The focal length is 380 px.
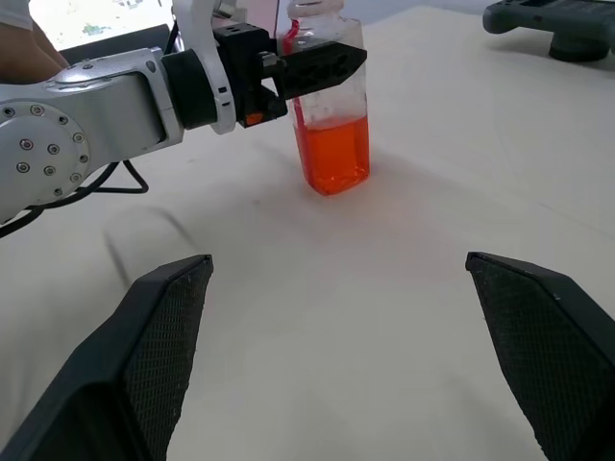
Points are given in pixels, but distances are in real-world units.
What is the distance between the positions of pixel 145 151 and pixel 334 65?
14.8 cm

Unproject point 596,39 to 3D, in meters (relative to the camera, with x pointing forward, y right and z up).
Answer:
(0.426, 0.333, 0.217)

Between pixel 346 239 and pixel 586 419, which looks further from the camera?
pixel 346 239

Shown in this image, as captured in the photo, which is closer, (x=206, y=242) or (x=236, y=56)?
(x=236, y=56)

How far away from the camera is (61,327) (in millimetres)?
277

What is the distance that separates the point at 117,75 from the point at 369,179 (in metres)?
0.220

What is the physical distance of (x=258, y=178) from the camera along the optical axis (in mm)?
386

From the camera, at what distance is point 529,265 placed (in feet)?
0.277

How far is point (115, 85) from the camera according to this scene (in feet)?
0.745

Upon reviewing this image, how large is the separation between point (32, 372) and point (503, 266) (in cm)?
29.7

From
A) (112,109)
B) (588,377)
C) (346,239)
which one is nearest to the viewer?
(588,377)

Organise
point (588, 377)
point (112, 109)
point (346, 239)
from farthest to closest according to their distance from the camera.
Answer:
point (346, 239), point (112, 109), point (588, 377)

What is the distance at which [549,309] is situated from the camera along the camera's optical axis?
0.230 ft

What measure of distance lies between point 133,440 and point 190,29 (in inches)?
9.65

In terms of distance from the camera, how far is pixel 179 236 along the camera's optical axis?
0.334 meters

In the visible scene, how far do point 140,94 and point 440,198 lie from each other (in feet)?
0.783

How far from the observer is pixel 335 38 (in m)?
0.269

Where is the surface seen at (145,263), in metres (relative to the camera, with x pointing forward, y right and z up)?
(0.315, -0.132, -0.028)

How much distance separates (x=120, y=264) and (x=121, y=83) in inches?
6.13

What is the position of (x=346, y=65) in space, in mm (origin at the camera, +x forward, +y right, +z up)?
(283, 33, 124)

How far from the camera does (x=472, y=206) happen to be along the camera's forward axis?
30.2cm

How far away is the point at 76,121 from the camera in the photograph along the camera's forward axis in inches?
8.77

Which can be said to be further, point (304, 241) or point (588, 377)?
point (304, 241)
